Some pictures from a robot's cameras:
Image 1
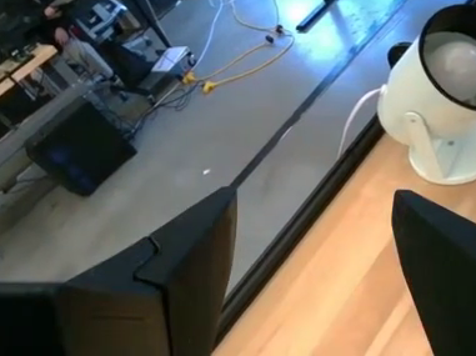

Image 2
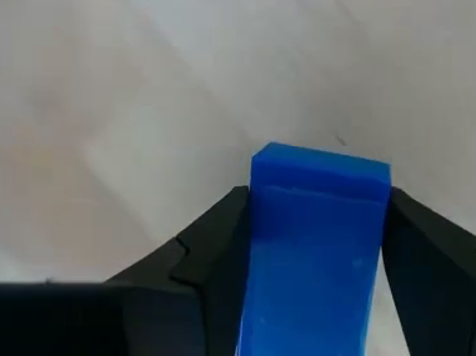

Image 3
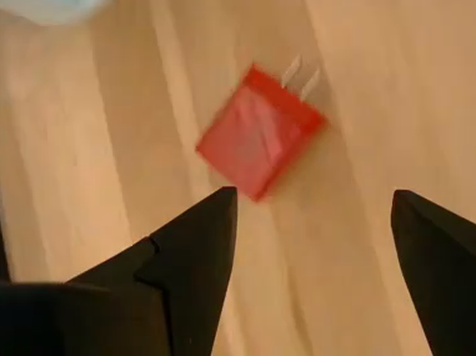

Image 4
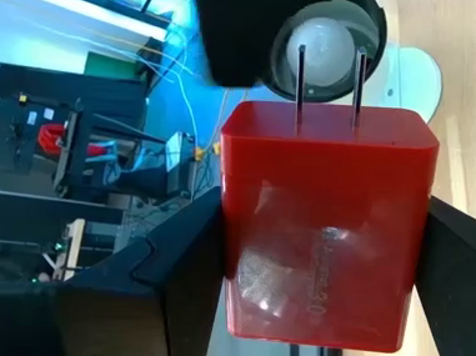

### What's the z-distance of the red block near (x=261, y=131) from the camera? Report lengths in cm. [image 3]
~20.3cm

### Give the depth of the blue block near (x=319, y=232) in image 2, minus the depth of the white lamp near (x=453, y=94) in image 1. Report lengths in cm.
-28.7cm

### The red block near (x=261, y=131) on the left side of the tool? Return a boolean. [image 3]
True

